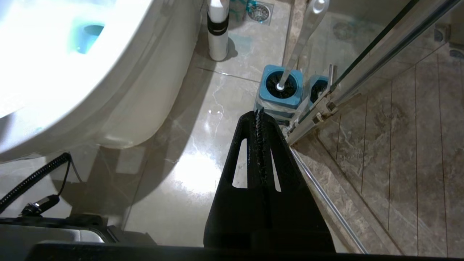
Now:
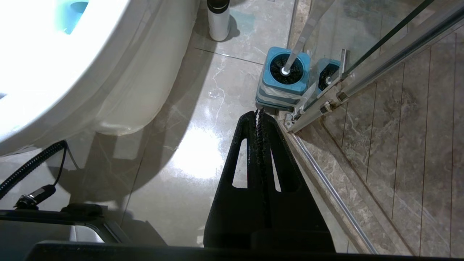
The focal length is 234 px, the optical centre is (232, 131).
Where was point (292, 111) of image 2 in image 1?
[288, 124]
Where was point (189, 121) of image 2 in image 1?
[190, 135]
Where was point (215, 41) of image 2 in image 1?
[215, 61]
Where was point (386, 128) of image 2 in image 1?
[378, 141]
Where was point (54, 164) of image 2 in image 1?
[57, 177]
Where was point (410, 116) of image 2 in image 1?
[400, 129]
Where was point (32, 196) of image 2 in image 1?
[37, 205]
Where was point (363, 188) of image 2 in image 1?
[358, 199]
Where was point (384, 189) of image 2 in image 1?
[379, 200]
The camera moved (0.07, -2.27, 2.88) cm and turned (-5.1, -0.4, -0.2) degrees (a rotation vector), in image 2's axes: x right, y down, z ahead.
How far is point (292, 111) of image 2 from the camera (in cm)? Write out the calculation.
In image 1: (288, 124)
Lens distortion: small
Corrected for the turn = (288, 124) rotated by (5.1, 0.4, 0.2) degrees = (290, 103)
Disparity in y = 103 − 111 = -8 px, too small to triangulate
Depth by eye ≈ 62.8 cm
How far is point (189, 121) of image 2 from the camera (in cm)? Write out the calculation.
In image 1: (190, 135)
Lens distortion: small
Corrected for the turn = (190, 135) rotated by (5.1, 0.4, 0.2) degrees = (192, 114)
Disparity in y = 114 − 121 = -7 px, too small to triangulate
Depth by eye ≈ 67.4 cm
